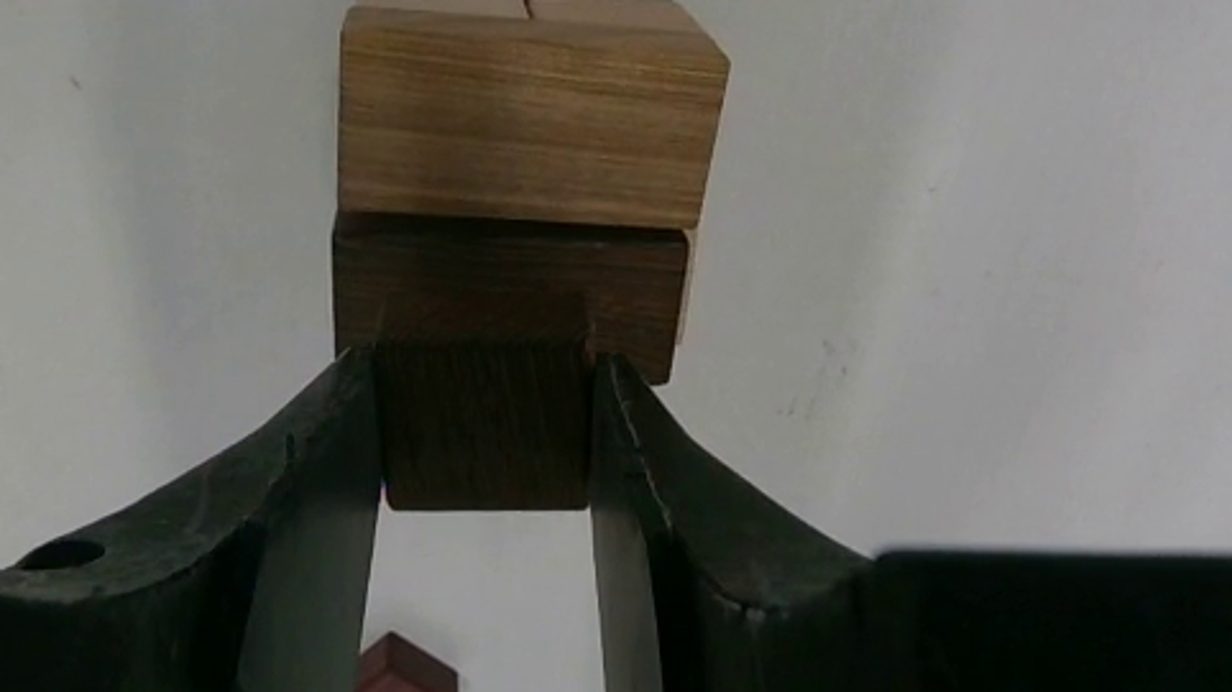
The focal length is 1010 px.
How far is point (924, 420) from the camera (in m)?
0.284
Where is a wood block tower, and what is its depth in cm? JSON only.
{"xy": [527, 111], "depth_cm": 15.6}
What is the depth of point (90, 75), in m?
0.222
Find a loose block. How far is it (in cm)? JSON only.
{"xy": [394, 690], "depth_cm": 29.9}
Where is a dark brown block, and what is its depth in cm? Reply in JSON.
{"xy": [481, 404], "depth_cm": 14.7}
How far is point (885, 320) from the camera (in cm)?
26.8
